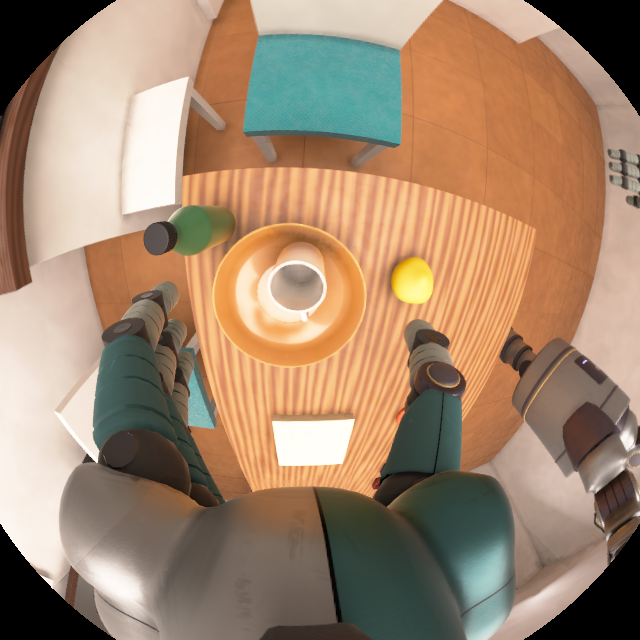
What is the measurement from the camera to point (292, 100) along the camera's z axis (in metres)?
0.430

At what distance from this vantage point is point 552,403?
16.48 inches

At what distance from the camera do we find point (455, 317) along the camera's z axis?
0.484 meters

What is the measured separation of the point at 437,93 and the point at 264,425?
5.873 ft

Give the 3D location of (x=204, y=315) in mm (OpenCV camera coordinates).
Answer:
(-237, -9, 427)

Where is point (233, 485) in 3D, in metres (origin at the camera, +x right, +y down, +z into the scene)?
(-1.103, 2.110, 2.235)

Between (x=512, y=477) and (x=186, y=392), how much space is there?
5.001 meters

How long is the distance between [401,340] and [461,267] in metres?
0.216

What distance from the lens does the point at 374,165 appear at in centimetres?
93.0

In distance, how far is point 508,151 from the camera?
84.5cm

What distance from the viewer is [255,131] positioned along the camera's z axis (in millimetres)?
469

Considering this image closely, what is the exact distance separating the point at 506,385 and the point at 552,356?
193.5 centimetres

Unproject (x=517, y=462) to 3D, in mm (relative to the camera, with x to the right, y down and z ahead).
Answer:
(3450, 2489, 2354)

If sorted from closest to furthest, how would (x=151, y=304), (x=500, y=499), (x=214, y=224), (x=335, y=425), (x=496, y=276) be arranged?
1. (x=500, y=499)
2. (x=151, y=304)
3. (x=214, y=224)
4. (x=496, y=276)
5. (x=335, y=425)

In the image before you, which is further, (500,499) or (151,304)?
(151,304)

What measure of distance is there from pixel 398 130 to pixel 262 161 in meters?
0.670

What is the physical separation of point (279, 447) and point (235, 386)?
25.4 centimetres

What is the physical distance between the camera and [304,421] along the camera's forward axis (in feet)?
1.827

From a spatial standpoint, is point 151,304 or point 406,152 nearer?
point 151,304

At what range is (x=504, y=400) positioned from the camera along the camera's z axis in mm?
1979

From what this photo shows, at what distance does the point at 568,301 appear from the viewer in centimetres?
145.2

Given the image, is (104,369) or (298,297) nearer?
(104,369)

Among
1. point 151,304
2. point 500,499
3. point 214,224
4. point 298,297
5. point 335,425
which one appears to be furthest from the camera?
point 335,425
